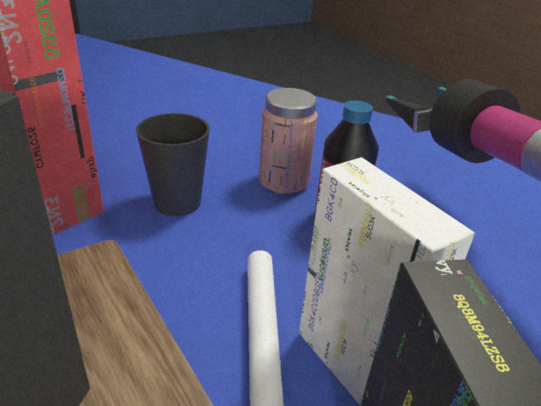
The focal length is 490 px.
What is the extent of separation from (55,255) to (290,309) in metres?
0.23

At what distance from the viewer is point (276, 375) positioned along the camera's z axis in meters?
0.37

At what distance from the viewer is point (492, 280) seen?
512 mm

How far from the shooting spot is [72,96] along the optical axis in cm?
47.7

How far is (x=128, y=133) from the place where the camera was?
0.73 m

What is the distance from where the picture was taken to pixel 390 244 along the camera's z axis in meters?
0.30

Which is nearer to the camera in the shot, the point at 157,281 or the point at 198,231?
the point at 157,281

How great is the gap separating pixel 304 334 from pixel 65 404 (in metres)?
0.20

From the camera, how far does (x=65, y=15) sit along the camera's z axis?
438 mm

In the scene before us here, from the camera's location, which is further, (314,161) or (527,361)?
(314,161)

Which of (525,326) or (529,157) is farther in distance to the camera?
(525,326)

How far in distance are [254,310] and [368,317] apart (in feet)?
0.40

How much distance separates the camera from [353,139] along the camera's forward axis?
0.50 meters

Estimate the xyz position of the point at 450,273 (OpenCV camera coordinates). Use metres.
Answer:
(0.089, 0.035, 0.241)

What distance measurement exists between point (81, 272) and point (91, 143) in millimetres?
136

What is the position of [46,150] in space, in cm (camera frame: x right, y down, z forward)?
(-22.1, -5.1, 48.1)

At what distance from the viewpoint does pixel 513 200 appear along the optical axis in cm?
64.4
